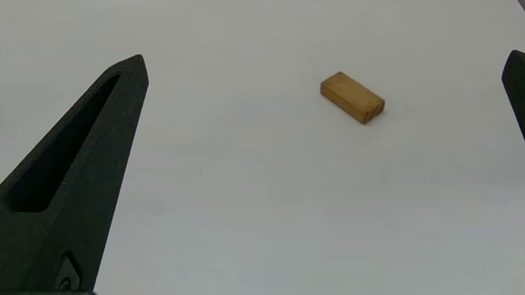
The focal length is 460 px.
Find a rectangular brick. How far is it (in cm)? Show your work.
Location: (352, 97)
Edge pixels: (326, 79), (378, 115)
Size in the image = √((378 − 326)² + (115 − 79)²) = 63 px
Real size ≈ 6.2 cm
Distance from the camera = focal length × real size ÷ size in the image = 460 × 6.2 ÷ 63 = 45.3 cm
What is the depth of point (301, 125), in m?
0.43
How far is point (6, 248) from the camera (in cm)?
6.9
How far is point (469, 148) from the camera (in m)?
0.40
